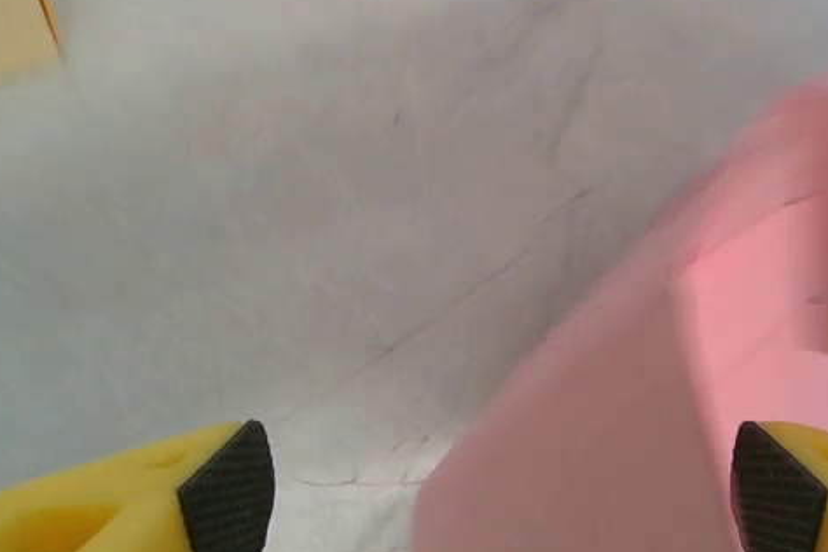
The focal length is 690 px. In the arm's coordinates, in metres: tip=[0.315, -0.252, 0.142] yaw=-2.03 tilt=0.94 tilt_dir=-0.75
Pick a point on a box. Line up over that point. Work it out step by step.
Box: at (2, 32)
Where the gripper would land: (346, 489)
Gap right in the picture ≈ -0.109 m
Gap up in the picture ≈ 0.117 m
Picture right, in the arm's axes = (cos(yaw), sin(yaw)) = (cos(-2.03), sin(-2.03)) = (-0.443, -0.896)
Picture up, in the arm's axes = (-sin(yaw), cos(yaw)) = (0.896, -0.443)
Move = gap right × picture right + gap up × picture up = -0.109 × (-0.443, -0.896) + 0.117 × (0.896, -0.443) = (0.153, 0.046) m
Target = tip + move = (0.315, -0.252) + (0.153, 0.046) = (0.468, -0.206) m
Distance to move = √(0.153² + 0.046²) = 0.160 m
Lined up to begin with (within 0.02 m)? 0.160 ≥ 0.02, so no
